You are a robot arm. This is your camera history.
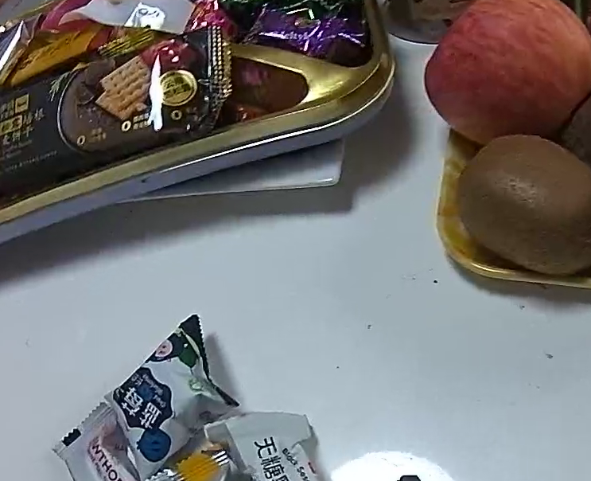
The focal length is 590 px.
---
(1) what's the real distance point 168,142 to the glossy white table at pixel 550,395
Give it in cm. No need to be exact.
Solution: 20 centimetres.
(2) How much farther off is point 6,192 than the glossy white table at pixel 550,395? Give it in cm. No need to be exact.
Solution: 8 centimetres.
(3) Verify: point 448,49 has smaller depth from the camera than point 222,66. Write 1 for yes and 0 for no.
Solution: 1
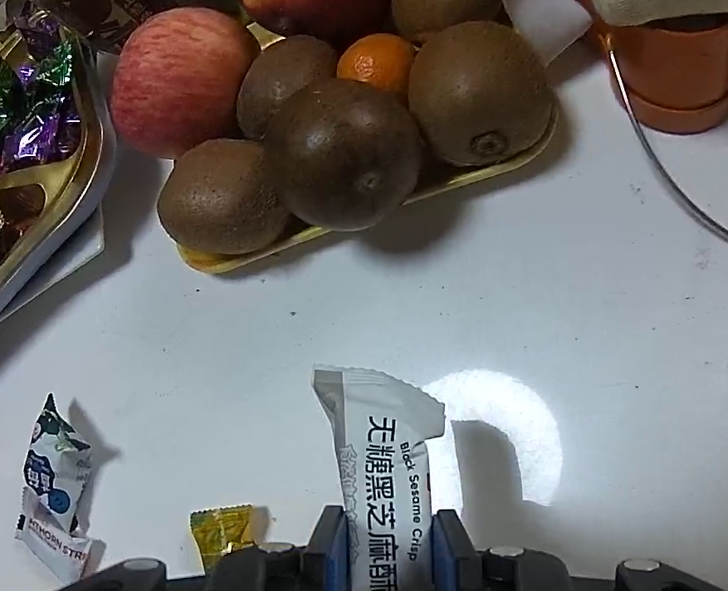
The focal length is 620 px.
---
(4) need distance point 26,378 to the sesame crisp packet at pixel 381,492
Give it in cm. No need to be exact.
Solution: 30 centimetres.
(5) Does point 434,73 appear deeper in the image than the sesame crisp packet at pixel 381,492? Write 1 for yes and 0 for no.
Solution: 1
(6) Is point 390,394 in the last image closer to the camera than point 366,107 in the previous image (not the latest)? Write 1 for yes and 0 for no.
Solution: 1
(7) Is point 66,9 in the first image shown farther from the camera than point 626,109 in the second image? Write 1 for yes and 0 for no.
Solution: 1
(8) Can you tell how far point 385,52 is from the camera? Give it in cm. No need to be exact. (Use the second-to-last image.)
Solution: 27 centimetres.
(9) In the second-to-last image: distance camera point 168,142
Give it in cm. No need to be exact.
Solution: 27 centimetres.
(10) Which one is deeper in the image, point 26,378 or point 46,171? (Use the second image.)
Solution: Point 26,378.
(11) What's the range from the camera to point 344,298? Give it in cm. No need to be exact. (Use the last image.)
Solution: 27 centimetres.
